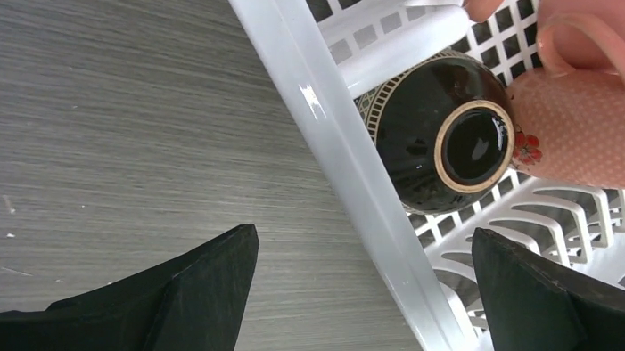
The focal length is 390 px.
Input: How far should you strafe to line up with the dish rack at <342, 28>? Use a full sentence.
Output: The horizontal offset in the image from the tool tip to the dish rack is 1.2 cm left.
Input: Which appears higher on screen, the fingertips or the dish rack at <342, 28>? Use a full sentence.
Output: The dish rack at <342, 28> is higher in the photo.
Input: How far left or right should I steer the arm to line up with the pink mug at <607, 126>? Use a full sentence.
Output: I need to move sideways to line up with the pink mug at <607, 126>, and the move is 13.8 cm right.
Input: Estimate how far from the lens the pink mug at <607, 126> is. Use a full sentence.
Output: Along the camera's viewing axis, the pink mug at <607, 126> is 21.7 cm out.
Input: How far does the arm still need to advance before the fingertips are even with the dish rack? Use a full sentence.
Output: The dish rack lies ahead of the gripper tips, along the gripper axis, by 12.9 cm.
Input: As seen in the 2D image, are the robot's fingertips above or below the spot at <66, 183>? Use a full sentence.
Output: The robot's fingertips appear below the spot at <66, 183> in the 2D image.
